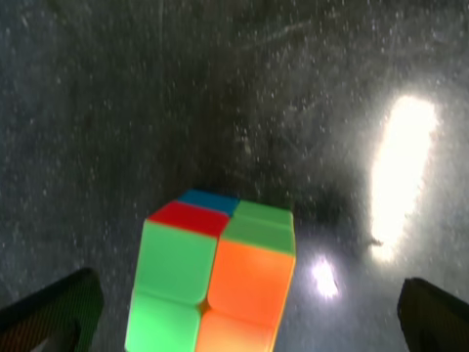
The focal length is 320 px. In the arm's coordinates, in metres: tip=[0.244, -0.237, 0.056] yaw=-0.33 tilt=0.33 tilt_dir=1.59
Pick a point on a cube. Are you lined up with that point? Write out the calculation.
Cube: pixel (215, 277)
Where the gripper would land: (257, 266)
Offset right in the picture ≈ -0.014 m
Offset up in the picture ≈ -0.005 m
Picture right, in the arm's axes = (cos(yaw), sin(yaw)) = (cos(-0.33), sin(-0.33)) = (0.946, -0.324)
Picture up, in the arm's axes = (-sin(yaw), cos(yaw)) = (0.324, 0.946)
Move = offset right × picture right + offset up × picture up = -0.014 × (0.946, -0.324) + (-0.005) × (0.324, 0.946) = (-0.015, 0.000) m
Goal = tip + move = (0.244, -0.237) + (-0.015, 0.000) = (0.229, -0.237) m
Length of the move = √((-0.015)² + 0.000²) = 0.015 m
Lined up (within 0.02 m)? 0.015 < 0.02, so yes
